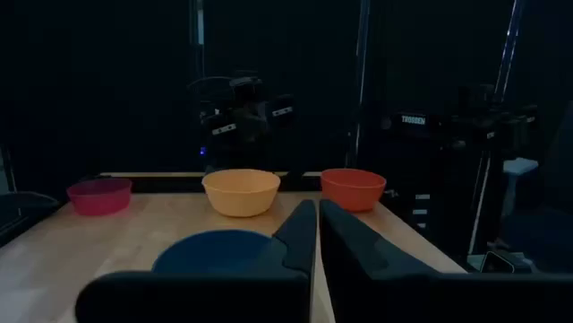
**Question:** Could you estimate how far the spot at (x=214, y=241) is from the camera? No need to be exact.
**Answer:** 0.38 meters

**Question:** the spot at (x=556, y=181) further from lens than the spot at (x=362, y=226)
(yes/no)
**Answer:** yes

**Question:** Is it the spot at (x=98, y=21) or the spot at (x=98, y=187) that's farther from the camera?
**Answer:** the spot at (x=98, y=21)

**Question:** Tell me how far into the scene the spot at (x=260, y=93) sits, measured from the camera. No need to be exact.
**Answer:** 0.60 meters

